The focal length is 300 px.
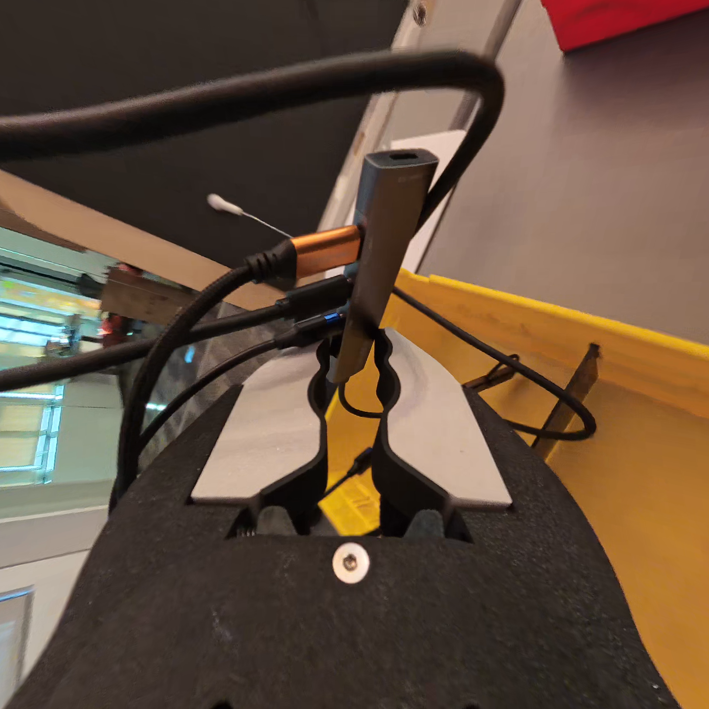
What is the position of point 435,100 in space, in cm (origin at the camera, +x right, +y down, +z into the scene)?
(10.7, -33.5, 39.3)

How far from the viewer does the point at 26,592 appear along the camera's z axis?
2.070 meters

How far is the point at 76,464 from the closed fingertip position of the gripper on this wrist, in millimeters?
4458

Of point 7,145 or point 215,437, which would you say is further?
point 215,437

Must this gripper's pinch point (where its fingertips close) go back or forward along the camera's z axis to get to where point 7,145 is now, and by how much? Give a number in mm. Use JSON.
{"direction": "back", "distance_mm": 102}

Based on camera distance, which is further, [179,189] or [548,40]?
[548,40]

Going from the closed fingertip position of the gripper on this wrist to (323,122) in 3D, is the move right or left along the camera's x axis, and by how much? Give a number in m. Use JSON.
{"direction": "left", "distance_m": 0.024}

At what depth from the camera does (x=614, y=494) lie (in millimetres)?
207

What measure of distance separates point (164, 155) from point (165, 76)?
0.049m

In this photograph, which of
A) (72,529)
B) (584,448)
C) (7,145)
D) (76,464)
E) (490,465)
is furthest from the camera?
(76,464)

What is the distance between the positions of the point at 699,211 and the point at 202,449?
0.331 m

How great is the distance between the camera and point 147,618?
0.043 m

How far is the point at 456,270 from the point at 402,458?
0.297m

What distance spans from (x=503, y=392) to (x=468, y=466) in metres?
0.226

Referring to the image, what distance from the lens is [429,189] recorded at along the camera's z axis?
8.3cm

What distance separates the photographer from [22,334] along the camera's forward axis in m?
4.733

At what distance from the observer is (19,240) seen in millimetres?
4082

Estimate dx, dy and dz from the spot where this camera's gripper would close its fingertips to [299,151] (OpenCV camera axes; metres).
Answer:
(-0.044, -0.157, 0.098)

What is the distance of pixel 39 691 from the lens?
4.0cm

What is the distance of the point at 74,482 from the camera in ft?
8.319

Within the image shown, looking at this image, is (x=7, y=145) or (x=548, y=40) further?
(x=548, y=40)

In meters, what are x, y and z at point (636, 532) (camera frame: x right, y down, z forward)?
(0.186, 0.118, 0.197)

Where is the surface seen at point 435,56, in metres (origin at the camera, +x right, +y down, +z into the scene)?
(0.014, -0.051, 0.051)

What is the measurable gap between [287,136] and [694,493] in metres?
0.373

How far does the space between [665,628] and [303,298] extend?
29.0 centimetres

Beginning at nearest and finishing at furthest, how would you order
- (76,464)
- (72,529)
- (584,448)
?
(584,448)
(72,529)
(76,464)

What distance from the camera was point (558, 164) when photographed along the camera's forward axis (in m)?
0.276
